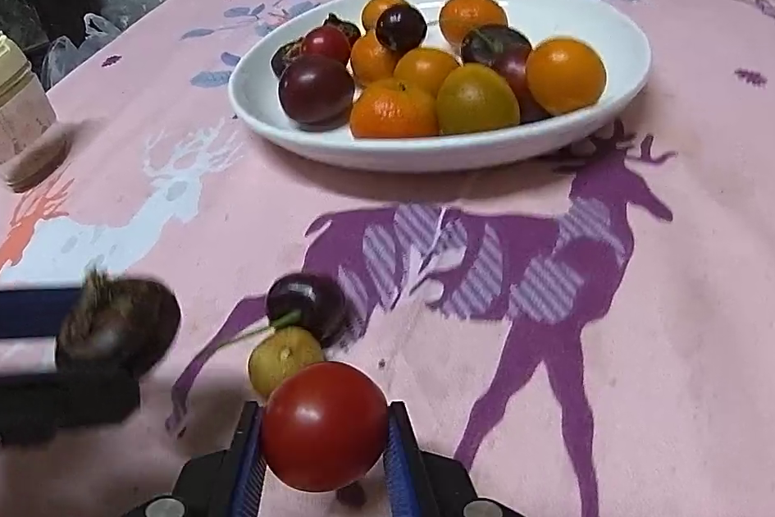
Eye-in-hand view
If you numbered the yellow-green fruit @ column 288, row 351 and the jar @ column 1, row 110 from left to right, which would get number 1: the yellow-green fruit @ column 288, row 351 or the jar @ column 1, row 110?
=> The jar
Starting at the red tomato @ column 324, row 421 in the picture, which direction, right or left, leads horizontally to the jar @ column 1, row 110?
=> Left
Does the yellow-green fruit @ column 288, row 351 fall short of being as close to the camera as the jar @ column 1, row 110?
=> No
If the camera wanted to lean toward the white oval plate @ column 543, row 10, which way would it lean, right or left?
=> Right
